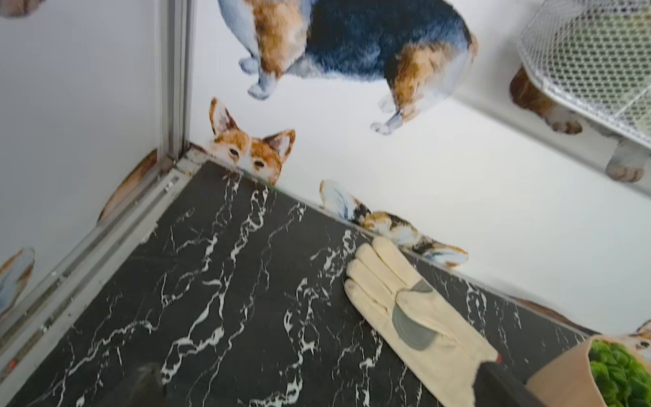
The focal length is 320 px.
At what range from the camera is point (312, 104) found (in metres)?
0.470

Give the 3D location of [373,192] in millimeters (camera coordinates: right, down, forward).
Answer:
(81, -18, 542)

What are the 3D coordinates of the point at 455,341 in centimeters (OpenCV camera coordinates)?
(18.8, 18.7, 47.0)

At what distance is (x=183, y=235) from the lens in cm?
43.5

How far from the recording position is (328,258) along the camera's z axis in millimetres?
497

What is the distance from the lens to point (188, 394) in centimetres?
32.8

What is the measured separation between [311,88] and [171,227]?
26.7cm

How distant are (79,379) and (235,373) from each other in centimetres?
14.5

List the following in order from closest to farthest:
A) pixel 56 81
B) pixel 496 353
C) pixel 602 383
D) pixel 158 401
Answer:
pixel 158 401
pixel 56 81
pixel 602 383
pixel 496 353

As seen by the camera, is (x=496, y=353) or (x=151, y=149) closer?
(x=496, y=353)

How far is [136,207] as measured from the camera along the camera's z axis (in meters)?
0.461

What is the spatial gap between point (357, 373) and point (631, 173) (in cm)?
43.4

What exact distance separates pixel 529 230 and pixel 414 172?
0.207 metres

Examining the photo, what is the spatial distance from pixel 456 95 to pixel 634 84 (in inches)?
7.30

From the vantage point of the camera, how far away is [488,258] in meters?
0.573

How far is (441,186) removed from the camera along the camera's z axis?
1.656 feet

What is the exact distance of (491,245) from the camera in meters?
0.552

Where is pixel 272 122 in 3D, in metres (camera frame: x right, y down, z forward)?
(-0.084, -0.120, 0.505)

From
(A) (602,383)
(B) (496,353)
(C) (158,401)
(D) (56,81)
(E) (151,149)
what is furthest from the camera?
(E) (151,149)

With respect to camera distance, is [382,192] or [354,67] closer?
[354,67]

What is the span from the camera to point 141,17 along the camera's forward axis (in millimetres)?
381

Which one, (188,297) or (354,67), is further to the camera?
(354,67)

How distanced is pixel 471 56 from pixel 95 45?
420 mm
